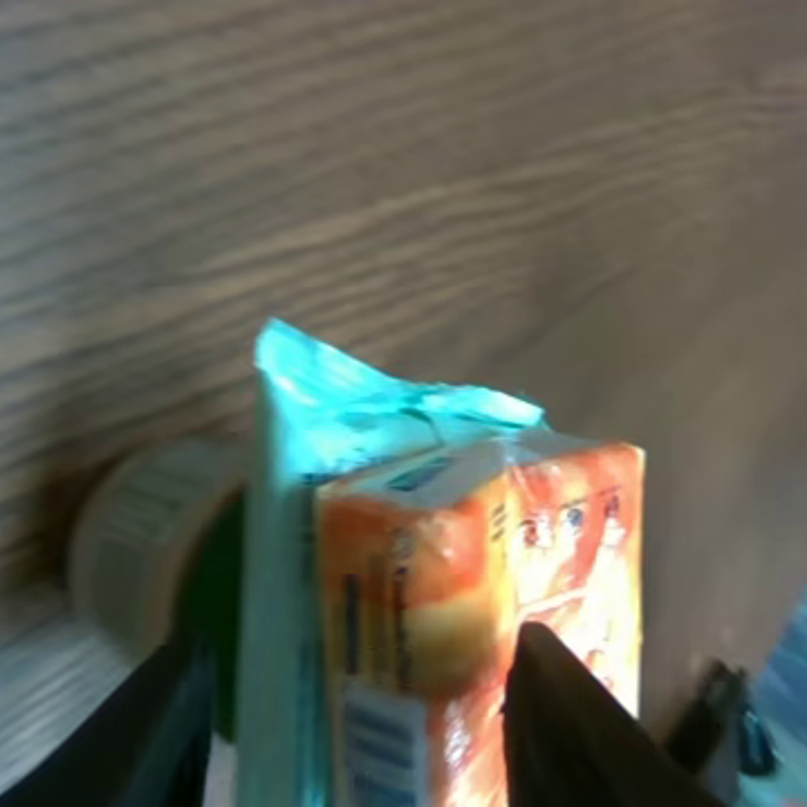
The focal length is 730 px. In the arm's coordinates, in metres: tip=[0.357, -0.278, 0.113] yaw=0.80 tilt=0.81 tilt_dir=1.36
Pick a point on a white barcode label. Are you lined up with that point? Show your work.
White barcode label: pixel (382, 718)
Going straight down, the gripper lands at: (26, 512)
Error right in the image ≈ 0.007 m
Error up in the image ≈ -0.009 m
Image right, in the arm's axes = (cos(yaw), sin(yaw)) = (cos(0.80), sin(0.80)) = (0.697, 0.717)
Image up, in the arm's axes = (-sin(yaw), cos(yaw)) = (-0.717, 0.697)
Move = error right · image right + error up · image up = 0.007 · (0.697, 0.717) + (-0.009) · (-0.717, 0.697) = (0.011, -0.001) m
Target = tip + move = (0.357, -0.278) + (0.011, -0.001) = (0.368, -0.279) m
Distance to move = √(0.011² + (-0.001)²) = 0.011 m
Lined up (within 0.02 m)? 0.011 < 0.02, so yes
